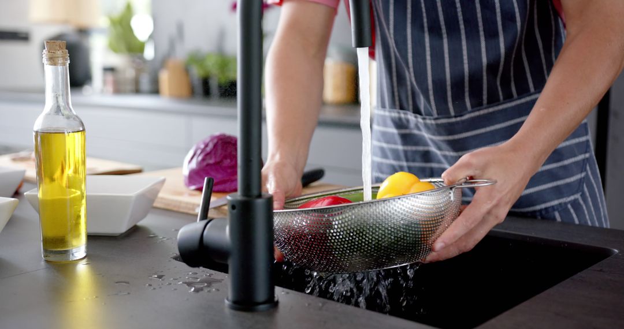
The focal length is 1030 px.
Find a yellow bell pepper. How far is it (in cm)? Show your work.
Position in the image: (402, 185)
Opposite edges: (379, 188), (431, 184)
Apparent span = √((431 − 379)² + (188 − 184)²) = 52 px
Physical span ≈ 6.4 cm
Distance = focal length × physical span ÷ apparent span = 1030 × 6.4 ÷ 52 = 126.8 cm
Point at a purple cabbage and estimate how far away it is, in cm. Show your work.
Position in the image: (212, 163)
Opposite edges: (191, 189), (234, 136)
Apparent span = √((234 − 191)² + (189 − 136)²) = 68 px
Physical span ≈ 11.8 cm
Distance = focal length × physical span ÷ apparent span = 1030 × 11.8 ÷ 68 = 178.7 cm
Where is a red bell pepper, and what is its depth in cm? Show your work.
Position in the image: (325, 202)
Opposite edges: (299, 206), (350, 200)
Apparent span = √((350 − 299)² + (206 − 200)²) = 51 px
Physical span ≈ 6.2 cm
Distance = focal length × physical span ÷ apparent span = 1030 × 6.2 ÷ 51 = 125.2 cm
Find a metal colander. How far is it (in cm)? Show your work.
Position in the image: (367, 228)
Opposite edges: (275, 243), (494, 182)
Apparent span = √((494 − 275)² + (243 − 182)²) = 227 px
Physical span ≈ 26.0 cm
Distance = focal length × physical span ÷ apparent span = 1030 × 26.0 ÷ 227 = 118.0 cm
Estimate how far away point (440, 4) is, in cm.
160.9
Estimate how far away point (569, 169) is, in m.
1.60
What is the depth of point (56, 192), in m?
1.18
